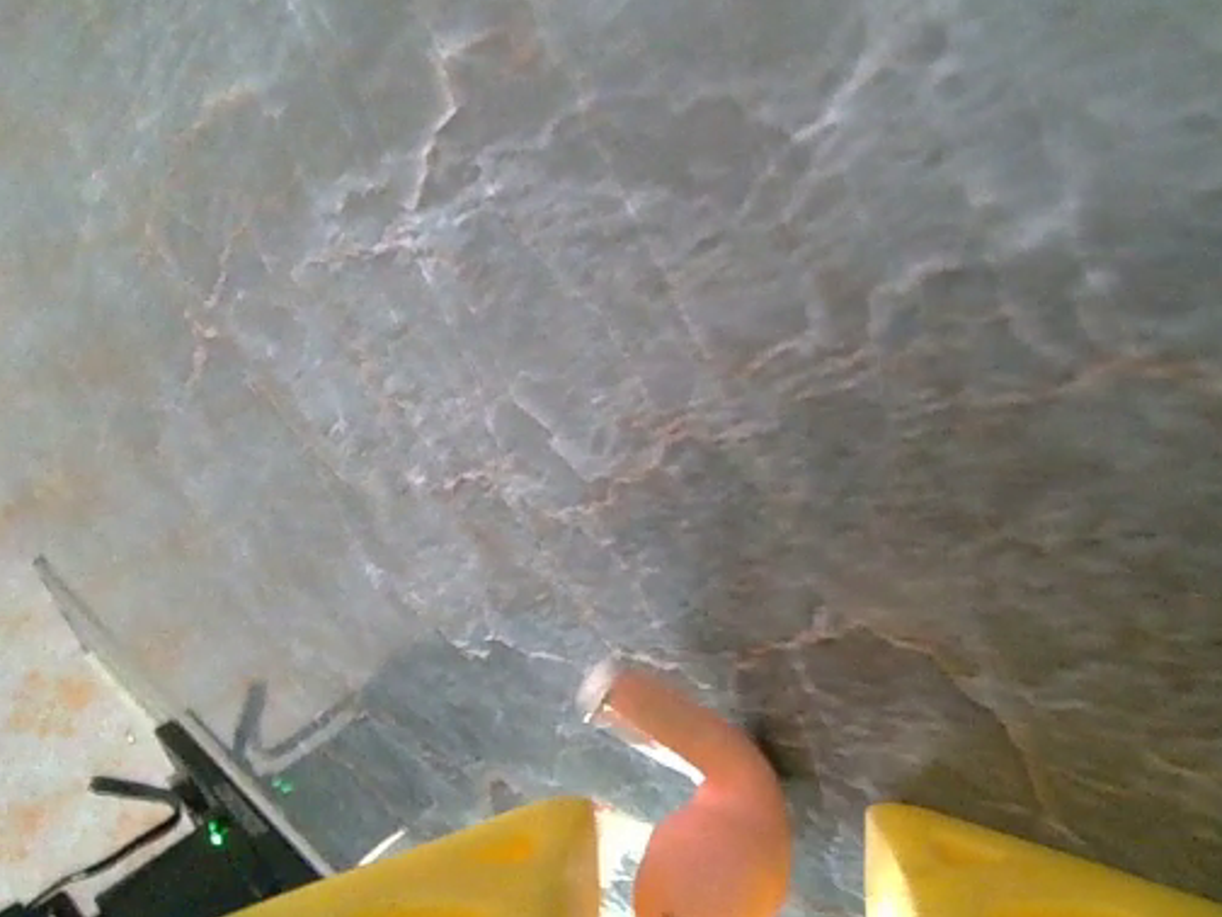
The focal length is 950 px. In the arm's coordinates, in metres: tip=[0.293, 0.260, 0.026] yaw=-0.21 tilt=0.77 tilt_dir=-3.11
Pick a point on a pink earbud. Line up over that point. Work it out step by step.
Pink earbud: pixel (704, 872)
Spot straight below the gripper: (762, 823)
Error right in the image: about -0.003 m
Error up in the image: about -0.005 m
Image right, in the arm's axes = (cos(yaw), sin(yaw)) = (cos(-0.21), sin(-0.21)) = (0.978, -0.208)
Image up, in the arm's axes = (-sin(yaw), cos(yaw)) = (0.208, 0.978)
Move = error right * image right + error up * image up = -0.003 * (0.978, -0.208) + (-0.005) * (0.208, 0.978) = (-0.004, -0.004) m
New position = tip + move = (0.293, 0.260) + (-0.004, -0.004) = (0.289, 0.256) m
Length of the move = sqrt((-0.004)^2 + (-0.004)^2) = 0.006 m
Lined up to begin with (within 0.02 m)? 0.006 < 0.02, so yes
